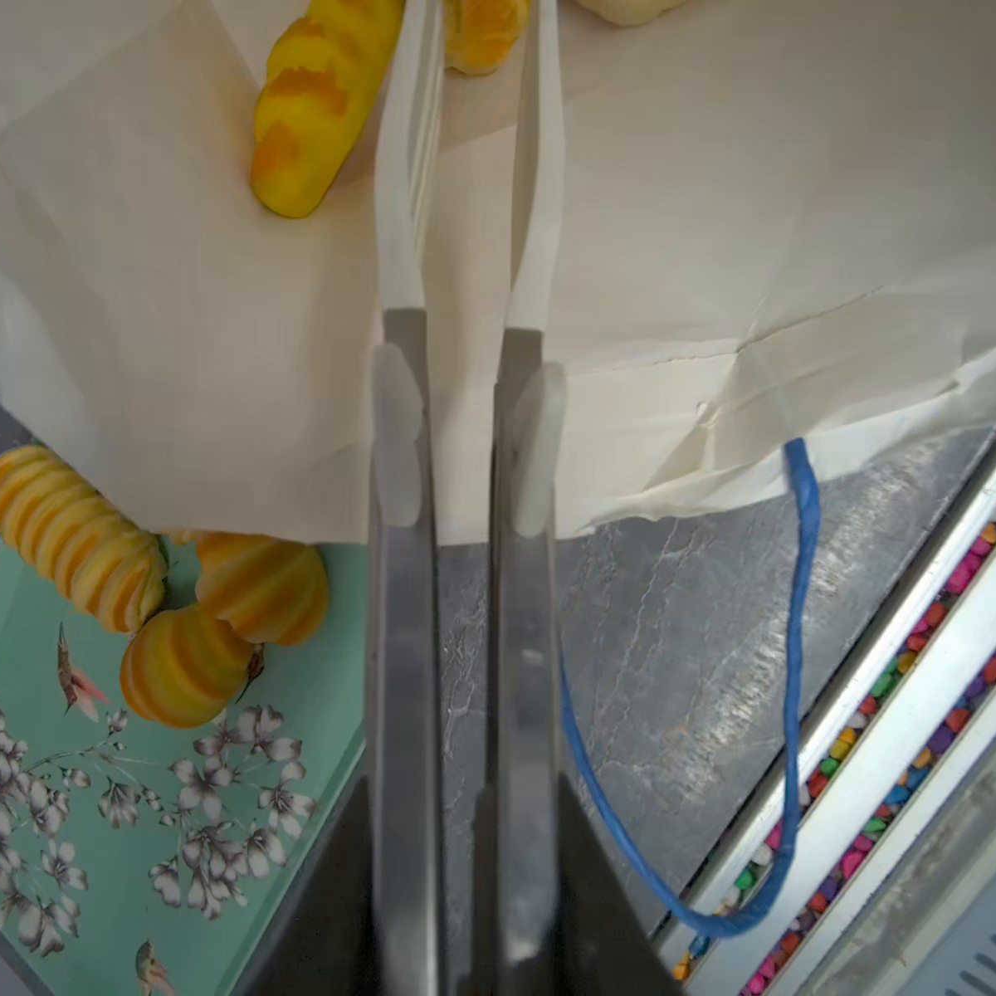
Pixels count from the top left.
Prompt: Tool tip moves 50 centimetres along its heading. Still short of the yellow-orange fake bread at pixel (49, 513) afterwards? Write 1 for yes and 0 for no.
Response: 0

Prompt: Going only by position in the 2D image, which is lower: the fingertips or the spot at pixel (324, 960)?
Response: The spot at pixel (324, 960) is lower in the 2D image.

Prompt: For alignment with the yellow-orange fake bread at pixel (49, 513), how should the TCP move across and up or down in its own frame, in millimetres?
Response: It's 254 millimetres to the left and 85 millimetres down in the gripper's frame.

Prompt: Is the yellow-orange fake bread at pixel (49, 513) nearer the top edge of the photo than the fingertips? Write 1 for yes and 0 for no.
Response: 1.

